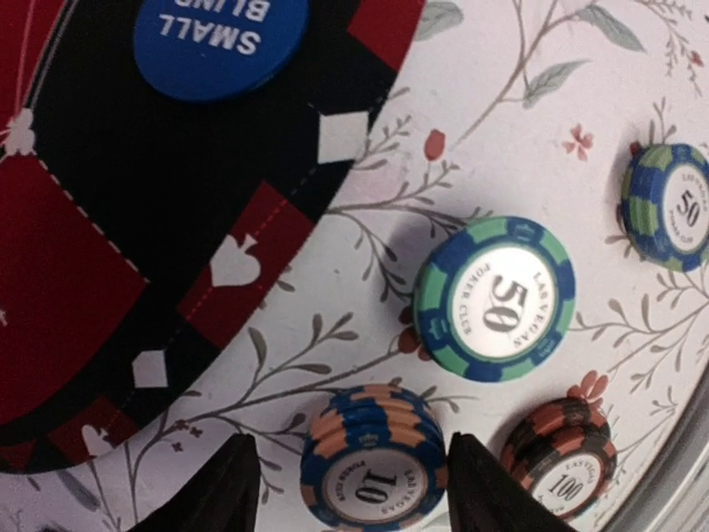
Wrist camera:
L/R of the blue round button w.r.t. gripper	Left
remaining stroke from the gripper tips to the blue round button	0.032 m
